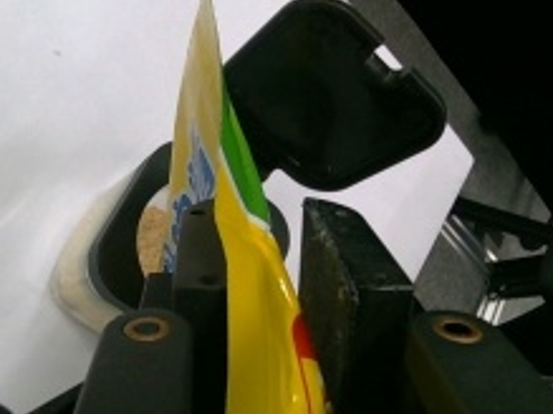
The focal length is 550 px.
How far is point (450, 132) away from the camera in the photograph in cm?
46.8

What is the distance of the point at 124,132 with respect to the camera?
11.79 inches

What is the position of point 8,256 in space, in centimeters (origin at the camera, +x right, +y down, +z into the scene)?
(-12.8, 2.3, 24.9)

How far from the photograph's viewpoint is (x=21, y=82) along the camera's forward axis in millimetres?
271

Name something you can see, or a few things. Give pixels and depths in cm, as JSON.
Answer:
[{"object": "yellow snack packet", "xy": [251, 314], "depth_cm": 8.4}, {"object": "pale round container", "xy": [112, 253], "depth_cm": 20.0}]

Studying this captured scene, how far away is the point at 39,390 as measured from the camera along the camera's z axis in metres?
0.242

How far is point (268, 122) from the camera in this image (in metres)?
0.225

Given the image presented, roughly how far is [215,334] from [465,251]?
1562mm

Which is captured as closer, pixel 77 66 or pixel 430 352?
pixel 430 352

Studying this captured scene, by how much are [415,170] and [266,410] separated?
0.375 meters

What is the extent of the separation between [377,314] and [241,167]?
4.6 cm

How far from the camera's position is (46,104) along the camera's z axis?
0.907 feet

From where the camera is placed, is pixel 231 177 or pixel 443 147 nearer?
pixel 231 177

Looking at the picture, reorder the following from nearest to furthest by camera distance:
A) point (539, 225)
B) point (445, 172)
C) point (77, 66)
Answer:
point (77, 66) → point (445, 172) → point (539, 225)

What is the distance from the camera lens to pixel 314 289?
9.7 centimetres

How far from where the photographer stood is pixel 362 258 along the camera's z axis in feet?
0.289

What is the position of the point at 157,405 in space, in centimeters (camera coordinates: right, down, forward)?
(-1.3, 2.2, 5.9)

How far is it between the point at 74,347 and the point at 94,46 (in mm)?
164
